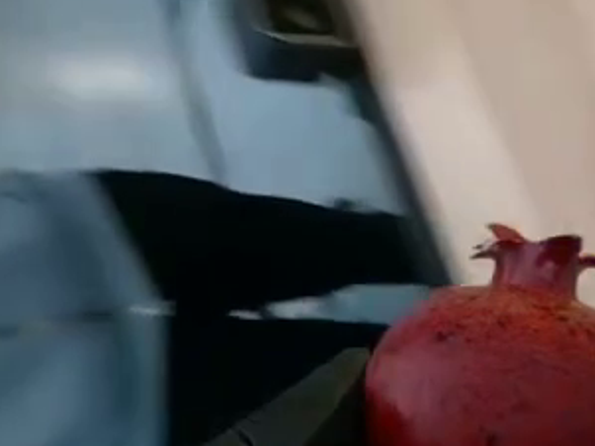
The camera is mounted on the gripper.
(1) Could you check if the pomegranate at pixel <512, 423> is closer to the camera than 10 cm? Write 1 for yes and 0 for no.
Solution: 1
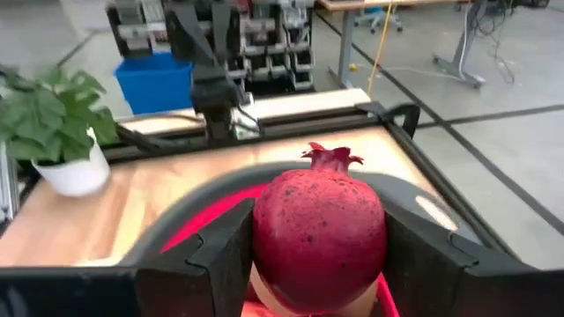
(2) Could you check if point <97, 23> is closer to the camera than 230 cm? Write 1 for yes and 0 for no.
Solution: 0
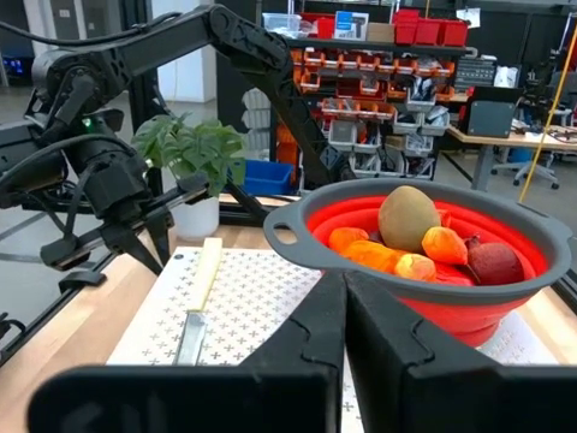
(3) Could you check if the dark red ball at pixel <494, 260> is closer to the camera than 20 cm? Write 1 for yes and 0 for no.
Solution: 0
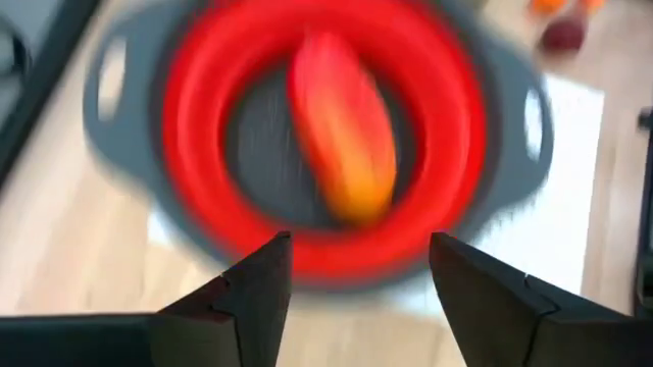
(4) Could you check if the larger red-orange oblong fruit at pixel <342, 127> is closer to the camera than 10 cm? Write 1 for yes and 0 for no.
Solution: 0
